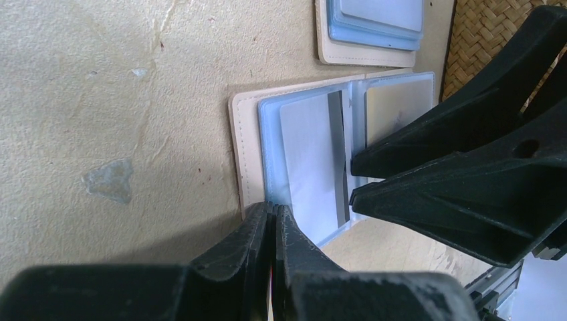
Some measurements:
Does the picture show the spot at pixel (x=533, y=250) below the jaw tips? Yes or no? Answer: yes
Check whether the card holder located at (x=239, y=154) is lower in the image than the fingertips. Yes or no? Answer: no
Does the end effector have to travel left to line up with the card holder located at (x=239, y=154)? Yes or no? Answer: yes
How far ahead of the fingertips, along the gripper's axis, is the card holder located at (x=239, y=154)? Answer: 0.012 metres
